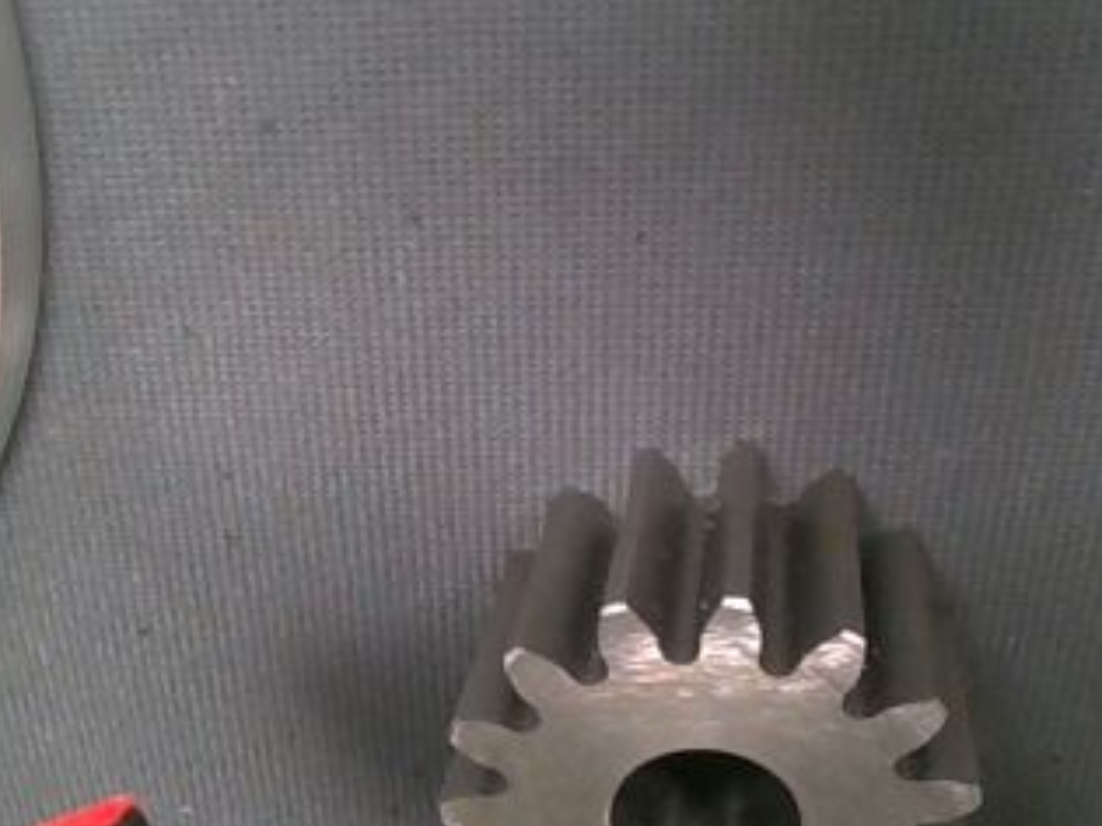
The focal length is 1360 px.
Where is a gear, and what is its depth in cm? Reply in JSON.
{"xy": [711, 733], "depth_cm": 10.6}
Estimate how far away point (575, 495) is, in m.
0.117
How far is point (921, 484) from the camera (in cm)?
11.4
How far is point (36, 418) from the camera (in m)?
0.119
